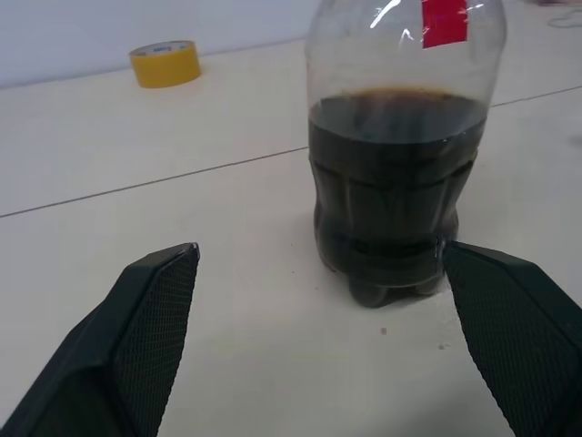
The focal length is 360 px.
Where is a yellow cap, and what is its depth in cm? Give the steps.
Location: (162, 64)
Endpoints: (135, 71), (198, 57)
Size in the image = sqrt((198 - 135)^2 + (71 - 57)^2) = 65 px
Physical size: about 7.9 cm
Depth = focal length * physical size / size in the image = 360 * 7.9 / 65 = 43.8 cm
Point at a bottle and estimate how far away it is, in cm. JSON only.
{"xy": [380, 161], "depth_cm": 11.3}
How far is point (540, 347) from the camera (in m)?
0.064
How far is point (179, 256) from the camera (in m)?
0.088
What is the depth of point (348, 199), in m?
0.129
